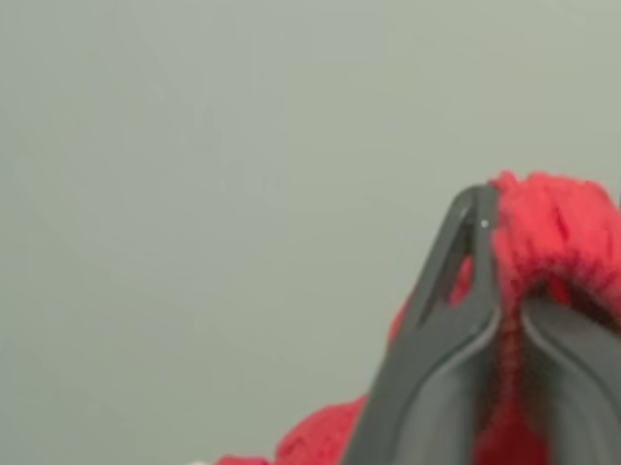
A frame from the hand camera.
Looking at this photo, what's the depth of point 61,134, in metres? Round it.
About 0.59 metres.
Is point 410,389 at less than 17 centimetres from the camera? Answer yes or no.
Yes.
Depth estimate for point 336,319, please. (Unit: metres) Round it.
About 0.71 metres.
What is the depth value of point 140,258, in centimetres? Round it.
About 64 centimetres.
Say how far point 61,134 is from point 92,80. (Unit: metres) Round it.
About 0.05 metres.
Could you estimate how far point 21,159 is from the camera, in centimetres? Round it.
About 59 centimetres.
